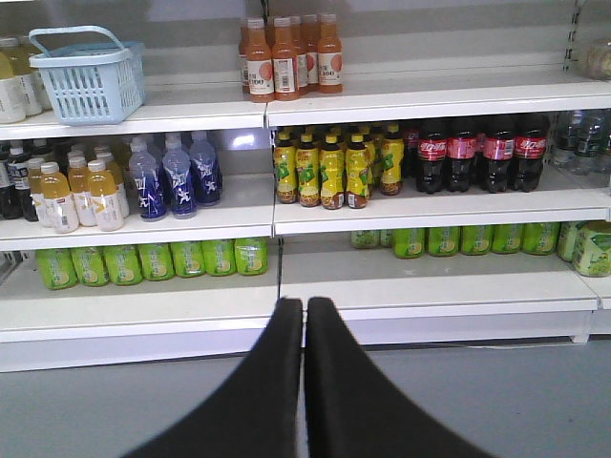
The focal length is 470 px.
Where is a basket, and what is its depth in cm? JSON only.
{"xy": [94, 80], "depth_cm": 103.8}
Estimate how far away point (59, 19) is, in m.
1.35
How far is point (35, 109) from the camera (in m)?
1.20
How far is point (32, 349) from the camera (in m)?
1.33
